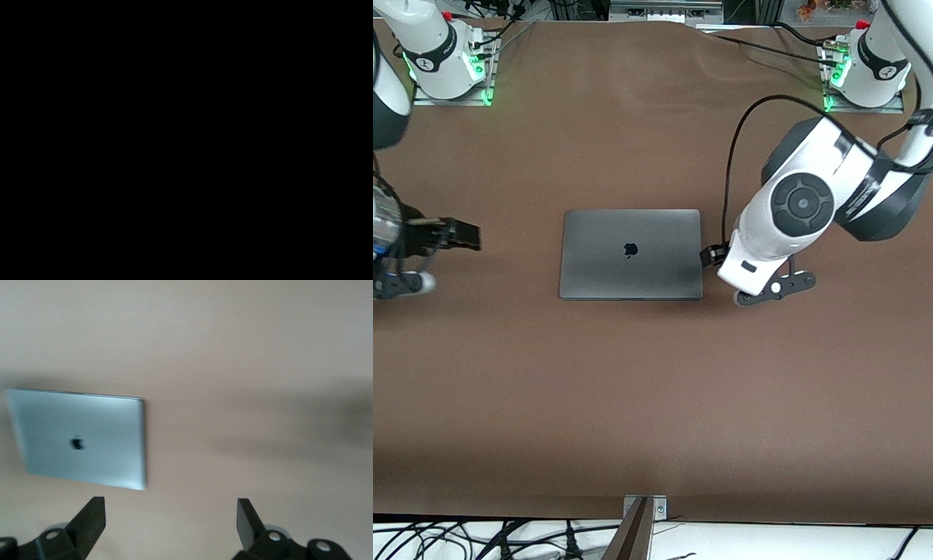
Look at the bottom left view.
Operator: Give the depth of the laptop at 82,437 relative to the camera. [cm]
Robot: roughly 49.0 cm
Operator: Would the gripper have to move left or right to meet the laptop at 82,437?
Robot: left
